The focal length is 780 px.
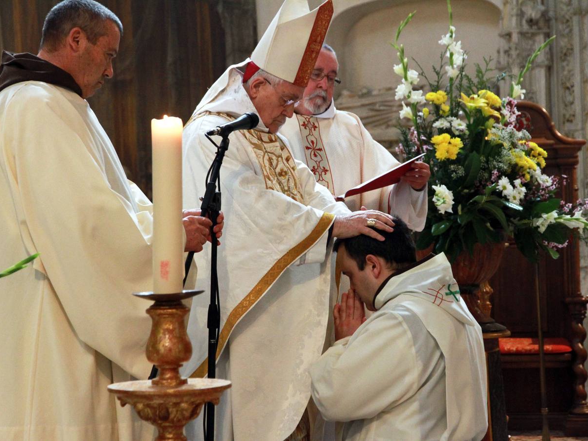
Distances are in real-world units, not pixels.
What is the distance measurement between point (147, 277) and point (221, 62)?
546cm

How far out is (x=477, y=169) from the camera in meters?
3.89

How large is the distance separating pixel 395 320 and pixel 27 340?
114cm

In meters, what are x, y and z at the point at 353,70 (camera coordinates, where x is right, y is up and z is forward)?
(0.65, 1.64, 8.49)

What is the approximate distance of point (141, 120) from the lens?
23.0 feet

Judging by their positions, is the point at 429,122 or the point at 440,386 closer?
the point at 440,386

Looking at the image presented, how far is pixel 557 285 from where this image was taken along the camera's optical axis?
6.18 metres

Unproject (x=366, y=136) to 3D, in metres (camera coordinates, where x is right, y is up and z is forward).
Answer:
(0.38, 0.45, 4.15)

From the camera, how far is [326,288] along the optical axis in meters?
3.00

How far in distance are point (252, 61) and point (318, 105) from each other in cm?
87

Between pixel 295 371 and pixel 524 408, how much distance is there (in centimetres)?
363

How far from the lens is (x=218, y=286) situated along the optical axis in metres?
2.73

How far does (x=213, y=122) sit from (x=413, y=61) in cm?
547

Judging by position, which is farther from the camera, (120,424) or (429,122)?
(429,122)

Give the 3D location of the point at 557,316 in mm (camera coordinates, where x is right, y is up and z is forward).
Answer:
(2099, -766, 6207)

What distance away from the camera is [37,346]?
225 centimetres

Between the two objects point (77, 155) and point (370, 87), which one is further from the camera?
point (370, 87)

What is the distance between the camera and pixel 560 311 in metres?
6.20

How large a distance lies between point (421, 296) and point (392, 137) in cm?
514

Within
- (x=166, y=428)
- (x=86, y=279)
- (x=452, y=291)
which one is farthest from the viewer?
(x=452, y=291)

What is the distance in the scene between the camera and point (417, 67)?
796 centimetres

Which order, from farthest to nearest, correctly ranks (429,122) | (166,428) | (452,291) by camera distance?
1. (429,122)
2. (452,291)
3. (166,428)

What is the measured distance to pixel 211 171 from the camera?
2405mm
